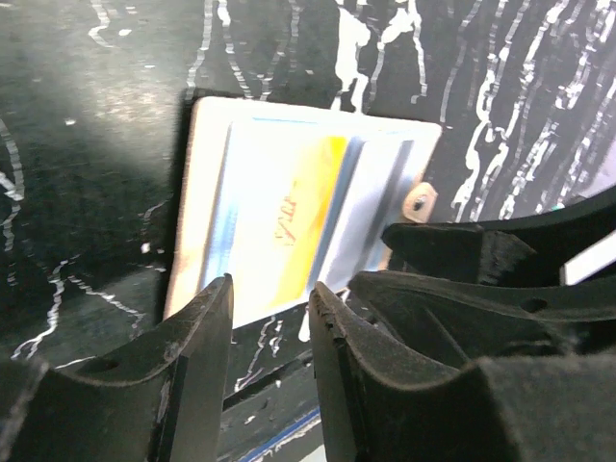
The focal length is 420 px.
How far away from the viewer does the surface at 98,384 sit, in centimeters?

4.0

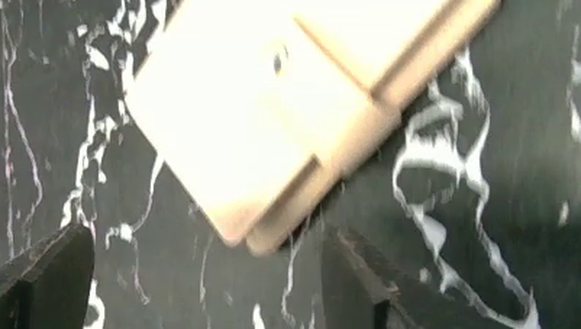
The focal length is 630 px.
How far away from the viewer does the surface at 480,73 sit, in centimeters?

16.6

